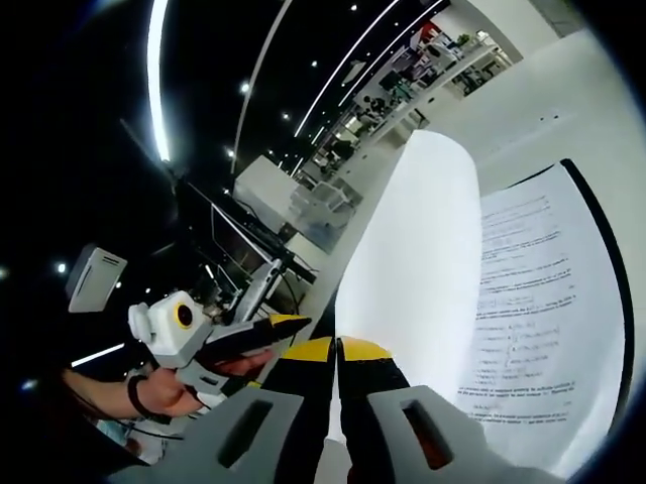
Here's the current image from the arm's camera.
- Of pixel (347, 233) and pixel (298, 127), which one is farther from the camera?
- Pixel (298, 127)
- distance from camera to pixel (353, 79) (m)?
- 4.22 m
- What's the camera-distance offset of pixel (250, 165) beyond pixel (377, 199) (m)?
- 3.82 m
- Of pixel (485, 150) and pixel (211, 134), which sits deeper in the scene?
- Pixel (211, 134)
